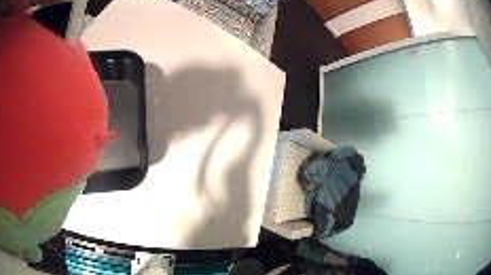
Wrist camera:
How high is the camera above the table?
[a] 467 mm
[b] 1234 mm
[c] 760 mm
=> a
